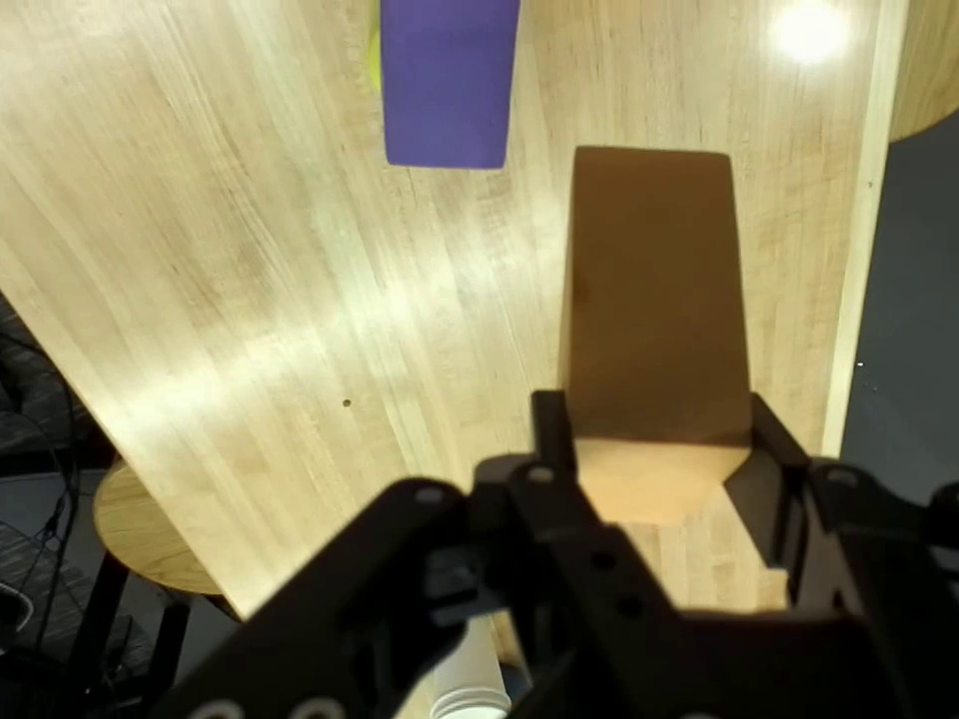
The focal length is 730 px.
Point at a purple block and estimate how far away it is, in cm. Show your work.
Location: (449, 38)
Edge pixels: (383, 84), (510, 84)
Size in the image = 510 - 383 = 127 px
Physical size ~ 3.6 cm
Distance = focal length * physical size / size in the image = 730 * 3.6 / 127 = 20.7 cm
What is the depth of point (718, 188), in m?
0.171
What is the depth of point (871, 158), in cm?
49.7
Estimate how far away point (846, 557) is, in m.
0.097
